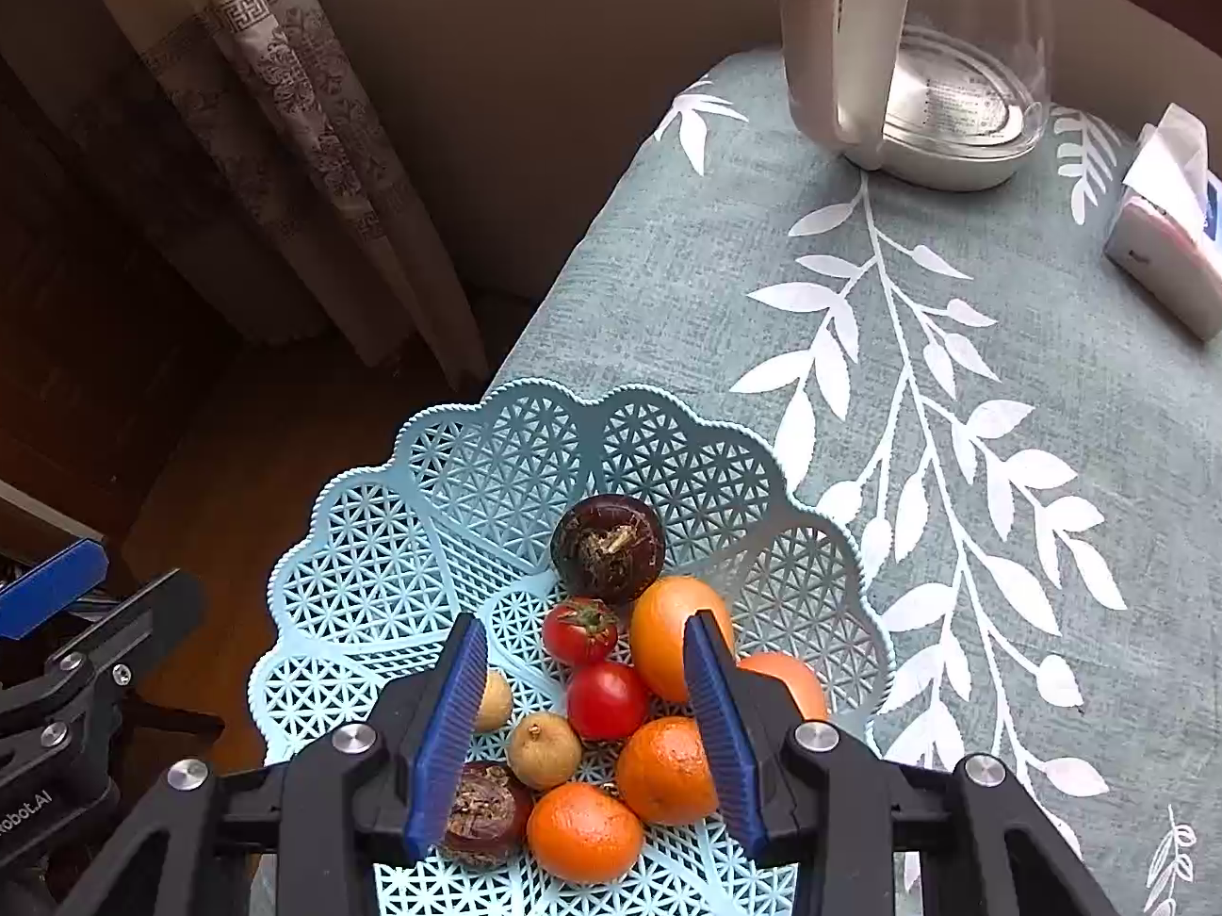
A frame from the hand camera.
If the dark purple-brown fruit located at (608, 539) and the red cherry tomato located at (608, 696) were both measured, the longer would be the dark purple-brown fruit.
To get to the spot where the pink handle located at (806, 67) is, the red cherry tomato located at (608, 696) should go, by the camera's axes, 9 cm to the right, 26 cm up and 1 cm forward.
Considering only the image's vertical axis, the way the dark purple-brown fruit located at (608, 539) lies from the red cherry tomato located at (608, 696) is up.
